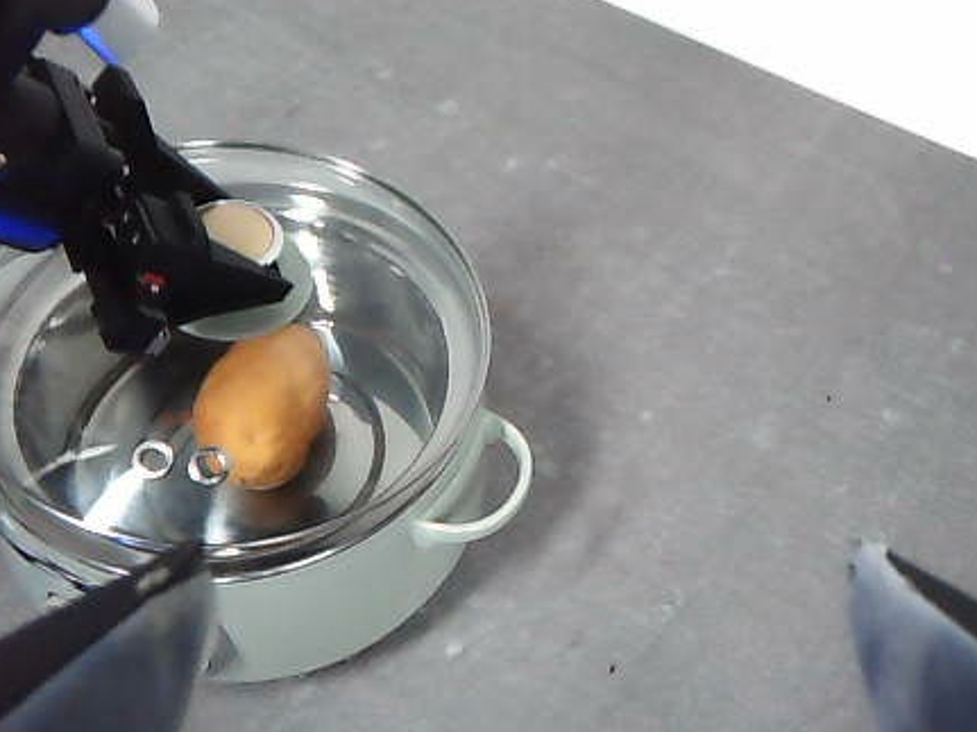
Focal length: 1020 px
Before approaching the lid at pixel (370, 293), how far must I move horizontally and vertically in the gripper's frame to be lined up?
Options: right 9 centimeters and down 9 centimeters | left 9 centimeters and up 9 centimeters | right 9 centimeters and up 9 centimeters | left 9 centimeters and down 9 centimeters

left 9 centimeters and down 9 centimeters

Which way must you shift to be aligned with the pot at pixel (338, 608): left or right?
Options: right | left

left

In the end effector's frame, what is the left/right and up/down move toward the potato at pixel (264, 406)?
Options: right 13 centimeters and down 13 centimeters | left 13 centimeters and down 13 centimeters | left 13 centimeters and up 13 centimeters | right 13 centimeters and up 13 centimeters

left 13 centimeters and down 13 centimeters

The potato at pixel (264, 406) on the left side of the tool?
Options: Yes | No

Yes

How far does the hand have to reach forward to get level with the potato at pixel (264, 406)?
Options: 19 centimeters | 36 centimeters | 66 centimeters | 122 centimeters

36 centimeters

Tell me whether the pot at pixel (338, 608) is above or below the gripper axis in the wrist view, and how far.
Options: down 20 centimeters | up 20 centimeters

down 20 centimeters

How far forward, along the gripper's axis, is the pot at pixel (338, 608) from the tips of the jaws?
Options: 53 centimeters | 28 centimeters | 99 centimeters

28 centimeters

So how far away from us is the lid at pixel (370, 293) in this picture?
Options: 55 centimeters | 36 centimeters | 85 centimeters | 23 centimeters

55 centimeters

